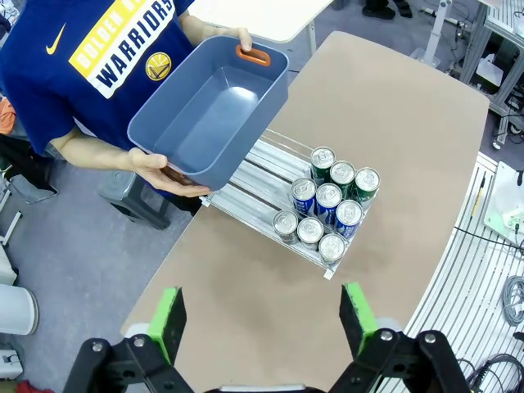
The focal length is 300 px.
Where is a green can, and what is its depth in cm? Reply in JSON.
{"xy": [342, 171], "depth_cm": 58.3}
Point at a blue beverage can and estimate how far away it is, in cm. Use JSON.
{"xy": [303, 187], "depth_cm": 58.8}
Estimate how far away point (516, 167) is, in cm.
143.6
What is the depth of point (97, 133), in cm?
58.4
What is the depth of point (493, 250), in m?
0.700
